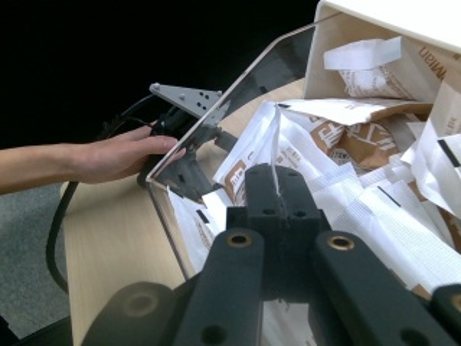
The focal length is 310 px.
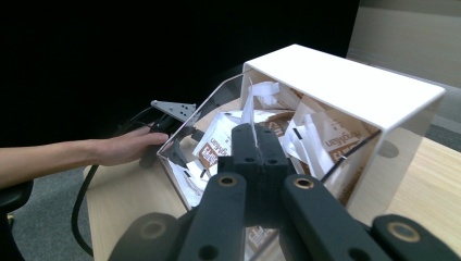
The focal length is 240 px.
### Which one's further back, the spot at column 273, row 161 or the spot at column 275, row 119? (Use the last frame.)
spot at column 275, row 119

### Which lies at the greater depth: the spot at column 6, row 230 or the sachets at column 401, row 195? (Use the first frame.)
spot at column 6, row 230

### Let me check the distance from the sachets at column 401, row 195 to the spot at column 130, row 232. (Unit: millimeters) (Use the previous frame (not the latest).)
351

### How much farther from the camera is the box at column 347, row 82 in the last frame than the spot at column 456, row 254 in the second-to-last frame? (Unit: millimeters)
87

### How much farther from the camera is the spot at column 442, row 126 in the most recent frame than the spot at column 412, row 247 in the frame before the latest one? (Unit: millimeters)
1372

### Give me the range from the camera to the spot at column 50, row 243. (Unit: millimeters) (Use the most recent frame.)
1166

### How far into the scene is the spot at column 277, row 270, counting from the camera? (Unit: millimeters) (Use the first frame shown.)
82

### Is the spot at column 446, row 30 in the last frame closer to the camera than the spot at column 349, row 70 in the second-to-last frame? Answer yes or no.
no

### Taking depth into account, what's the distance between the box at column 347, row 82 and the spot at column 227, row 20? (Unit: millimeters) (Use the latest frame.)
638

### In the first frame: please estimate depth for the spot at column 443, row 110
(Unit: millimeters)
113

